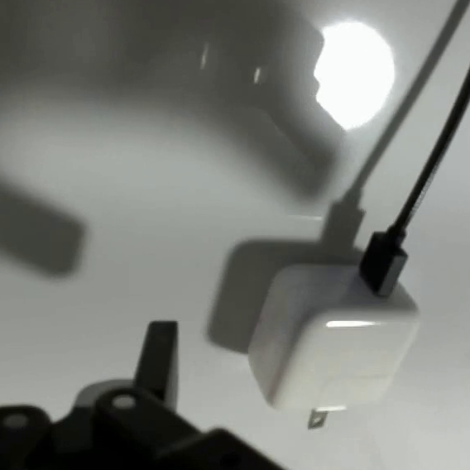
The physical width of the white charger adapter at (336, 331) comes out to 5.0 centimetres.
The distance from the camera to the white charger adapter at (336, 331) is 18.9 centimetres.
